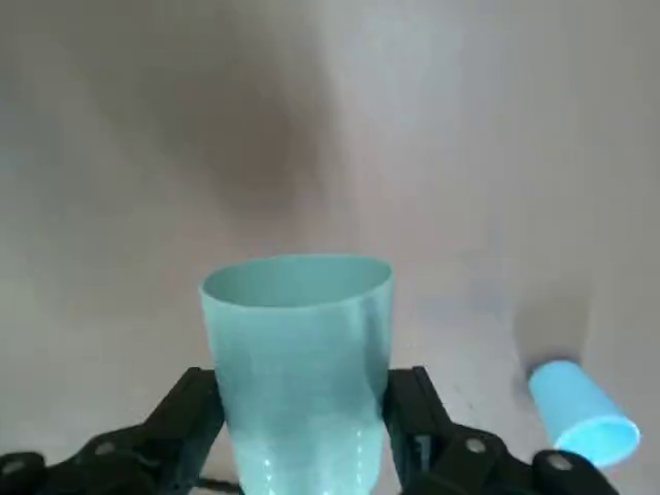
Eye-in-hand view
What's the distance from my viewpoint to the sky-blue cup located at (580, 418) (cm)? Round it. Answer in a sentence. The camera is 36 centimeters from the sky-blue cup located at (580, 418).
How much further from the camera does point (497, 278) appear to be than point (138, 179) (cm)? Round it. Tell me briefly. About 6 centimeters.
Estimate the distance from the camera to point (633, 201). Measure in cm. Round it. Tell me briefly. Roughly 34 centimeters from the viewpoint.
Measure the straight-line distance from point (499, 402) to the sky-blue cup located at (580, 418). Measure in cm. Round it. Tell me briefly. Looks like 11 centimeters.
